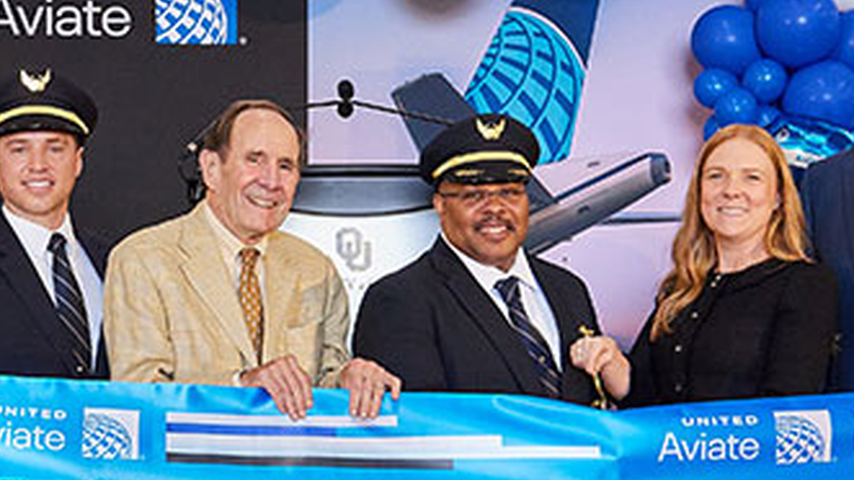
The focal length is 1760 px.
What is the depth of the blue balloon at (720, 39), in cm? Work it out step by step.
Edges: (690, 51), (760, 51)
Physical size ~ 21.9 cm
Size in pixels = 760 - 690 = 70 px
Depth = focal length * physical size / size in pixels = 1760 * 21.9 / 70 = 550.6 cm
